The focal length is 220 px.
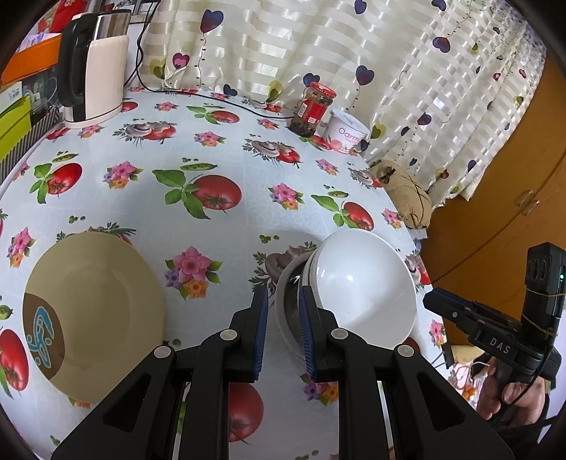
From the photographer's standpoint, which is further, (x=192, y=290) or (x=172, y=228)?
(x=172, y=228)

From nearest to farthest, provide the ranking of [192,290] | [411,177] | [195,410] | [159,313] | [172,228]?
[195,410] < [159,313] < [192,290] < [172,228] < [411,177]

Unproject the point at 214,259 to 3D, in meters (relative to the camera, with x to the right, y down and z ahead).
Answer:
(-0.071, 0.023, 0.221)

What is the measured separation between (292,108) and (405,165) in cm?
57.0

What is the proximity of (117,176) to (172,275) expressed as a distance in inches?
6.65

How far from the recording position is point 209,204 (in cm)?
25.9

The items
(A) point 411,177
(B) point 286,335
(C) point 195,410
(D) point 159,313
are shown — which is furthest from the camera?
(A) point 411,177

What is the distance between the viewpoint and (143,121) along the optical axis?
31.1cm

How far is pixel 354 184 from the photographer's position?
1.441 ft

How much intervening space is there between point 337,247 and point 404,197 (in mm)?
590

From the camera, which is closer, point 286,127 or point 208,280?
point 208,280

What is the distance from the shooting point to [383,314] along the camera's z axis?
0.178 m

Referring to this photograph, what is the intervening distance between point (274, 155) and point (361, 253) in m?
0.270

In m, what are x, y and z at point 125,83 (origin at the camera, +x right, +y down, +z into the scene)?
(-0.419, -0.414, 0.355)

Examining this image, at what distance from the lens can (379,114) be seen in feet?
1.654

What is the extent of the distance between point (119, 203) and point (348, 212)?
0.349m

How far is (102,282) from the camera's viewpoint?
13.7 cm

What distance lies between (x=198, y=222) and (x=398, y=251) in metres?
0.340

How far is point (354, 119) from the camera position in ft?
1.683

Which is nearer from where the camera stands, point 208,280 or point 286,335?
point 286,335

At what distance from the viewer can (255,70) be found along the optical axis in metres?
0.436

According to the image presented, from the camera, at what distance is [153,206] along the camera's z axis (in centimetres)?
22.5

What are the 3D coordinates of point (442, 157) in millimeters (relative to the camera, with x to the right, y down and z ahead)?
(699, -349, 712)
